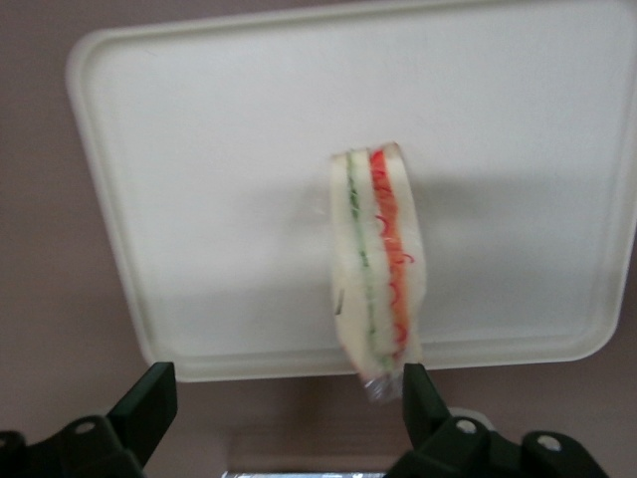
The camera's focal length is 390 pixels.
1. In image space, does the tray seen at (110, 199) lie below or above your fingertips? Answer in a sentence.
The tray seen at (110, 199) appears above the fingertips in the image.
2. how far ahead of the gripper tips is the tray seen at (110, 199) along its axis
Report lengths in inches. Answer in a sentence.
The approach depth from the fingertips to the tray seen at (110, 199) is about 5.2 in.
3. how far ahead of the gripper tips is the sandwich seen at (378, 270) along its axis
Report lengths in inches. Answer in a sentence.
The approach depth from the fingertips to the sandwich seen at (378, 270) is about 2.6 in.
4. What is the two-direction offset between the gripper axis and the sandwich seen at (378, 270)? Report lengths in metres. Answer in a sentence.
Aligning the claw with the sandwich seen at (378, 270) in the end effector's frame takes 0.046 m to the right and 0.026 m up.
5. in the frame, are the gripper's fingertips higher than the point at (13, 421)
Yes.
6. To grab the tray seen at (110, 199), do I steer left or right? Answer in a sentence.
The lateral correction needed for the tray seen at (110, 199) is to the left.
